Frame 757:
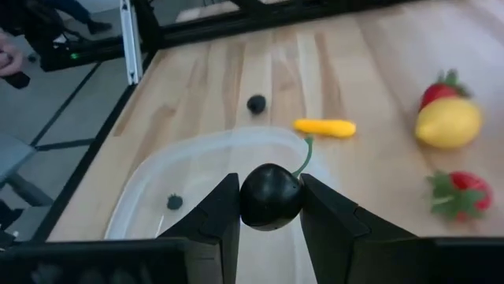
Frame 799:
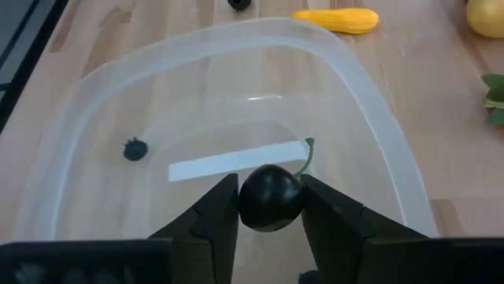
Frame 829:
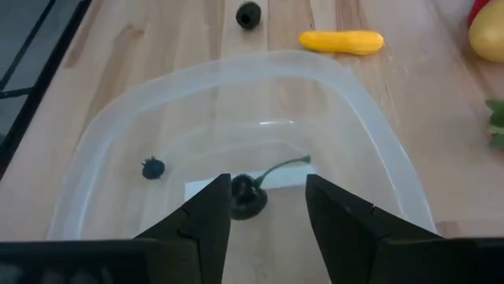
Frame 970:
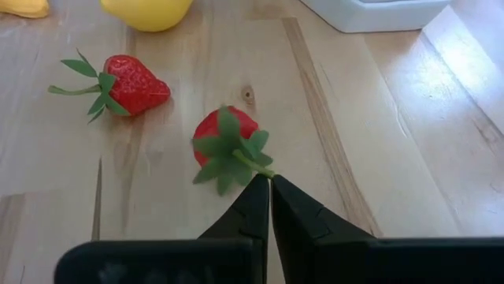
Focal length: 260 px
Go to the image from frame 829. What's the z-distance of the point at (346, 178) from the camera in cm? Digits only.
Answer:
15.9
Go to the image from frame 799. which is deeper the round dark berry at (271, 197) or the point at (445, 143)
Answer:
point at (445, 143)
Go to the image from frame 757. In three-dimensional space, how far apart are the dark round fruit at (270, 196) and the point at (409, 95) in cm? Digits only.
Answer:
26.6
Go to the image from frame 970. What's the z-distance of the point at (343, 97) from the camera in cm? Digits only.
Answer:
16.1
